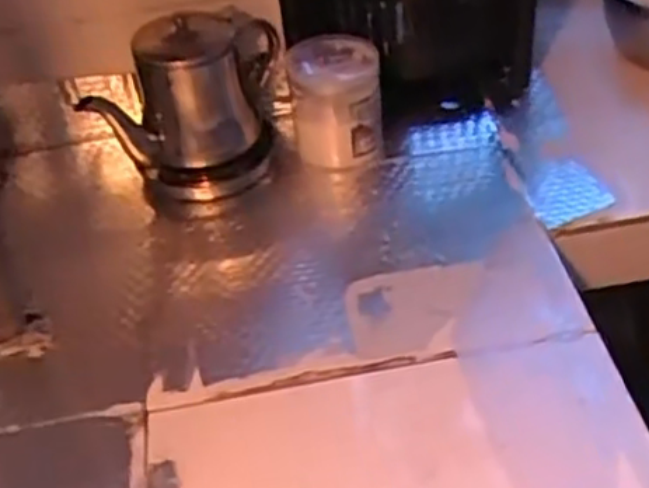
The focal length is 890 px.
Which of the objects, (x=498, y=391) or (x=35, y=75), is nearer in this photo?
(x=498, y=391)

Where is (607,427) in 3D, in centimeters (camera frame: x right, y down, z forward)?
(18.7, 12.1, 58.1)

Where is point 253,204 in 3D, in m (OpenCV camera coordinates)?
(-0.063, -0.036, 0.793)

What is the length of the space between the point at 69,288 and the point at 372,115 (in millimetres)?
290

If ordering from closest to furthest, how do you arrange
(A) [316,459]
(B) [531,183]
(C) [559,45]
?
(A) [316,459] → (B) [531,183] → (C) [559,45]

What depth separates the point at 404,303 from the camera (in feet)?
2.250

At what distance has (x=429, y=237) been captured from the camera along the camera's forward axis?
0.737 m

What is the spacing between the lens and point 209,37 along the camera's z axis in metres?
0.752

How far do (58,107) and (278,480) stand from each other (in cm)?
44.6

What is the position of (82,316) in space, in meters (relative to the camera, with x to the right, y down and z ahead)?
(-0.188, 0.056, 0.702)

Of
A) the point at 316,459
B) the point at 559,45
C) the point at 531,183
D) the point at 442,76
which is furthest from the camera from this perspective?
the point at 559,45

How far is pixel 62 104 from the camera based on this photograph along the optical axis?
0.845 metres

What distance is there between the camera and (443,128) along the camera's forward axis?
86.0 centimetres

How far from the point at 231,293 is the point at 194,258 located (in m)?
0.058

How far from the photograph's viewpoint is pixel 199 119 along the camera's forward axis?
0.737 metres

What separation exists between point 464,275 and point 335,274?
103 millimetres

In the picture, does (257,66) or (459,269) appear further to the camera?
(257,66)

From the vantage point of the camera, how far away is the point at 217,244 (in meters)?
0.760

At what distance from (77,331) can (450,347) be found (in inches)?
11.23

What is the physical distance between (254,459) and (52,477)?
13.4cm

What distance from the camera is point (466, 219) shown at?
0.758 metres

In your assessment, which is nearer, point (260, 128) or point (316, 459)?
point (316, 459)

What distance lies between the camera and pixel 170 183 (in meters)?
0.787
